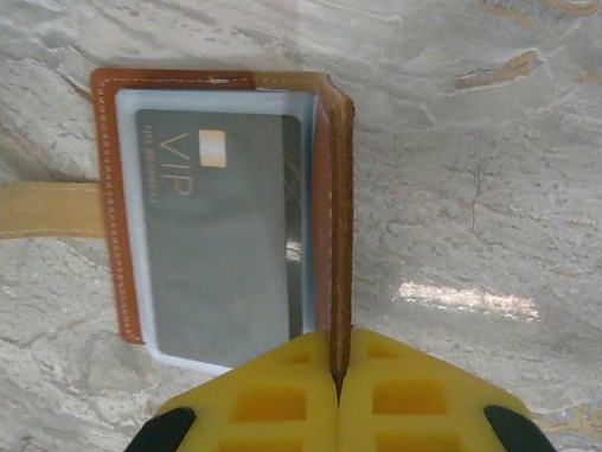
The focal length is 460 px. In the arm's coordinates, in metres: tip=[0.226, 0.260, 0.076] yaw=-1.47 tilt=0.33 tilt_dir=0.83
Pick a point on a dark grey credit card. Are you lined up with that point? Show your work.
Dark grey credit card: pixel (219, 239)
Going straight down, the gripper lands at: (379, 250)
Offset right in the image ≈ -0.049 m
Offset up in the image ≈ 0.007 m
Image right, in the arm's axes = (cos(yaw), sin(yaw)) = (cos(-1.47), sin(-1.47)) = (0.101, -0.995)
Image up, in the arm's axes = (-sin(yaw), cos(yaw)) = (0.995, 0.101)
Move = offset right × image right + offset up × image up = -0.049 × (0.101, -0.995) + 0.007 × (0.995, 0.101) = (0.002, 0.049) m
Goal = tip + move = (0.226, 0.260) + (0.002, 0.049) = (0.228, 0.309) m
Length of the move = √(0.002² + 0.049²) = 0.049 m
Lined up (within 0.02 m)? 0.049 ≥ 0.02, so no
